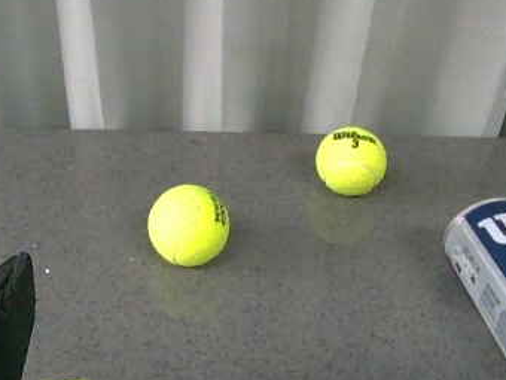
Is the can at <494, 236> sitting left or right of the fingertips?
Right.
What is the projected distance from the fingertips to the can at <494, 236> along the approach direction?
25.9 cm.
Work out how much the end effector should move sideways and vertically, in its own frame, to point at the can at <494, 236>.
Right: 19.0 cm and down: 19.3 cm.
